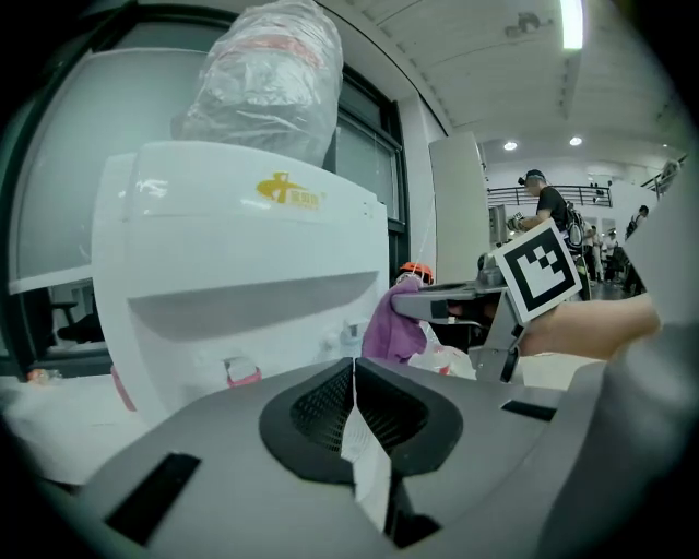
> Checking: how far is the spot at x=413, y=147 from my camera right now?
A) 64.7 cm B) 32.8 cm C) 127.5 cm
C
> Guess how far the spot at x=311, y=383 is from the lens.
A) 7.0 cm B) 2.9 cm C) 4.5 cm D) 11.0 cm
A
> Tell me: the spot at x=319, y=275 or the spot at x=461, y=248, which is nearer the camera?
A) the spot at x=461, y=248 B) the spot at x=319, y=275
B
> From where the camera sits, does the spot at x=258, y=351 lie nearer than the spot at x=327, y=418?
A) No B) Yes
A
> How far away does the spot at x=335, y=240 sit from the point where this was shot?
A) 2.0 cm B) 7.9 cm C) 15.6 cm D) 4.0 cm
C
